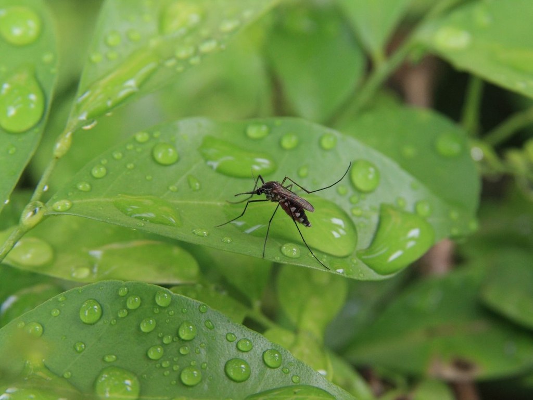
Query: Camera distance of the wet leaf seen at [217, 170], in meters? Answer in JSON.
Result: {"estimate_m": 0.054}
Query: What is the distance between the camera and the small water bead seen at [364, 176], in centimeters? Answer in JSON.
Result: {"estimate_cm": 5.5}
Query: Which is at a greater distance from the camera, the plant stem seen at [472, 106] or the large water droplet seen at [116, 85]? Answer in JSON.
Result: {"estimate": "plant stem"}
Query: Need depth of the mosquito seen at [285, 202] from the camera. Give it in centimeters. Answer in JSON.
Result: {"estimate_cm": 5.8}
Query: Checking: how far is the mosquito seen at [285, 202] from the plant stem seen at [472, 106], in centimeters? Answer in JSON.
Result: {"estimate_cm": 3.5}
